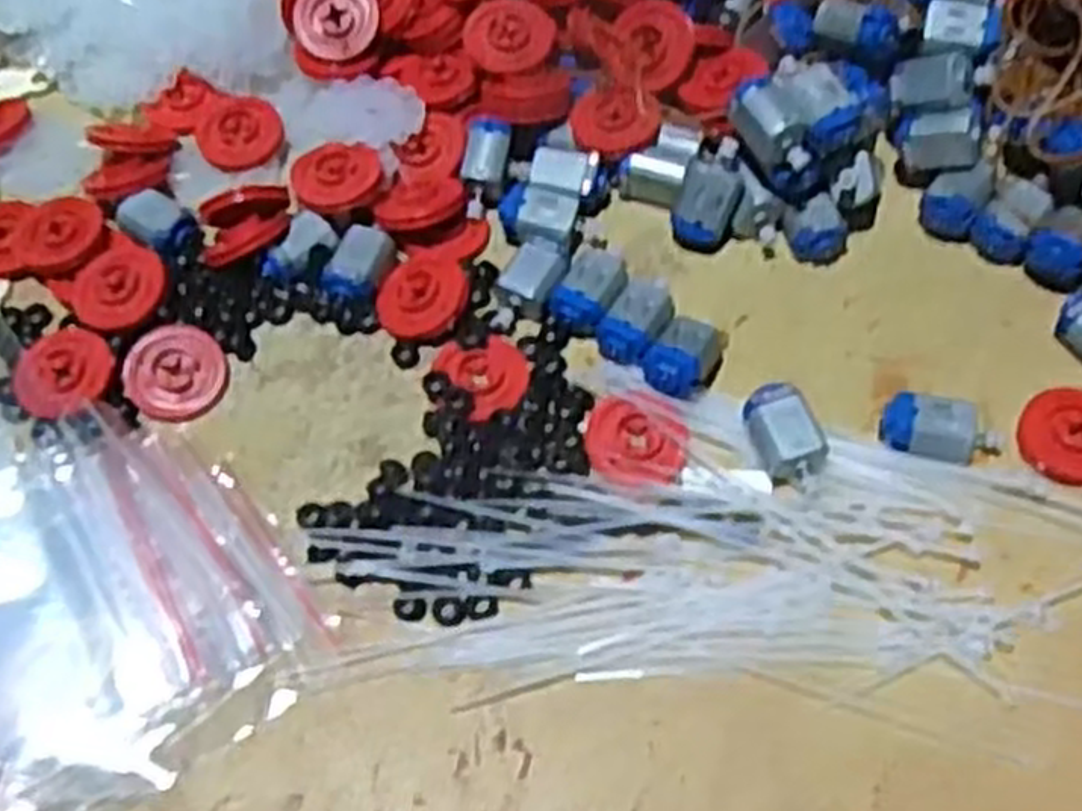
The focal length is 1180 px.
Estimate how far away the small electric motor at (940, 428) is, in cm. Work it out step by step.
Endpoints: (878, 417), (989, 438)
Physical size ≈ 3.5 cm
Apparent size = √((989 − 878)² + (438 − 417)²) = 113 px
Distance from the camera = focal length × physical size / apparent size = 1180 × 3.5 / 113 = 36.5 cm
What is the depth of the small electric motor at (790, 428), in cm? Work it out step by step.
Endpoints: (762, 385), (802, 479)
Physical size ≈ 3.2 cm
Apparent size = √((802 − 762)² + (479 − 385)²) = 102 px
Distance from the camera = focal length × physical size / apparent size = 1180 × 3.2 / 102 = 37.0 cm
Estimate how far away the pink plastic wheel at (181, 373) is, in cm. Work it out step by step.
Endpoints: (121, 373), (229, 373)
Physical size ≈ 3.6 cm
Apparent size = 229 − 121 = 108 px
Distance from the camera = focal length × physical size / apparent size = 1180 × 3.6 / 108 = 39.3 cm
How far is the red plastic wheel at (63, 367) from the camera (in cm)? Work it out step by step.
Endpoints: (12, 373), (114, 373)
Physical size ≈ 3.4 cm
Apparent size = 114 − 12 = 102 px
Distance from the camera = focal length × physical size / apparent size = 1180 × 3.4 / 102 = 39.3 cm
